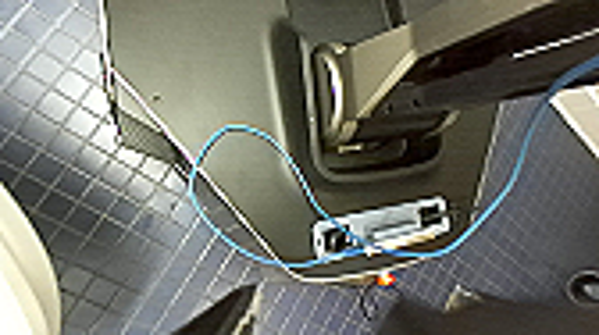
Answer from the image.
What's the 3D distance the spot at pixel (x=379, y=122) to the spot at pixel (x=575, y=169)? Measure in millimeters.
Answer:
About 1187 millimeters.
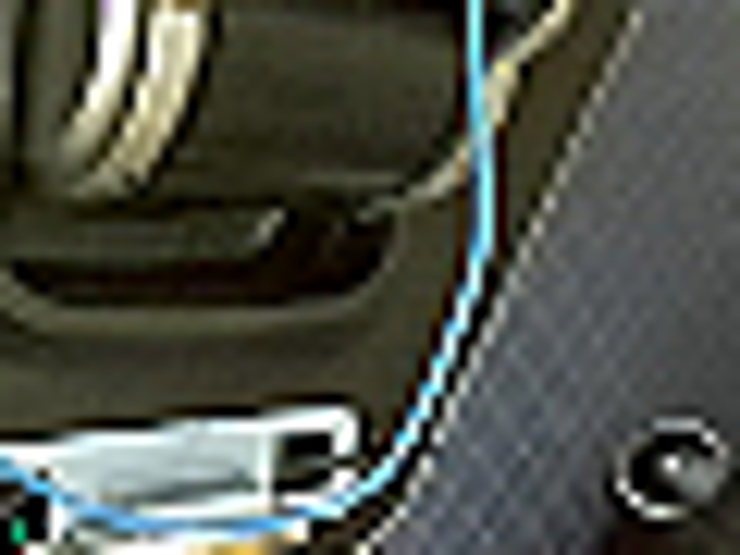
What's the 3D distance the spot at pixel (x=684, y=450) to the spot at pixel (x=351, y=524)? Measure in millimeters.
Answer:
About 950 millimeters.
